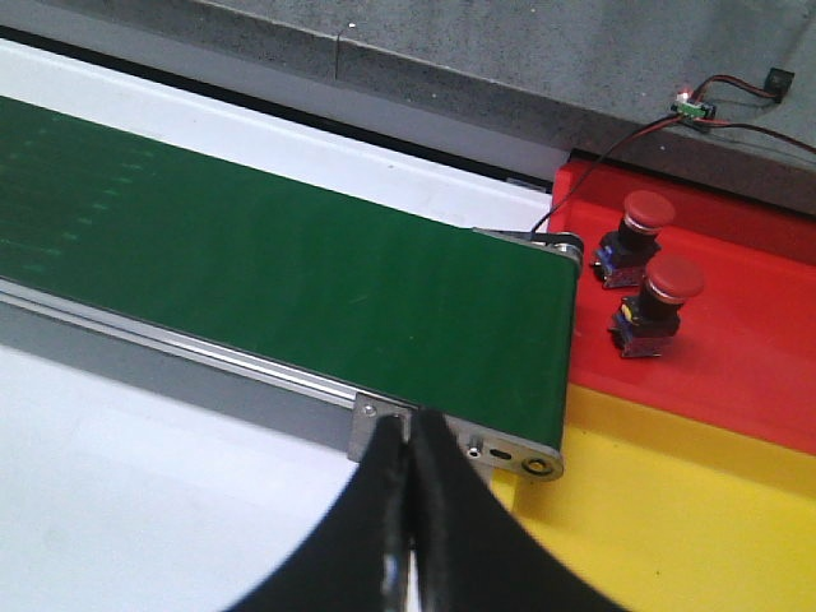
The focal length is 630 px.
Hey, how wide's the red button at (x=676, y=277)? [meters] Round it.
0.04 m

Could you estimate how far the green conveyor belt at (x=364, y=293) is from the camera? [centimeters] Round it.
38 cm

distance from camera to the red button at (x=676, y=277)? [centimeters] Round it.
41 cm

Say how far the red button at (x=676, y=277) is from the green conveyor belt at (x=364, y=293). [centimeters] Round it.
21 cm

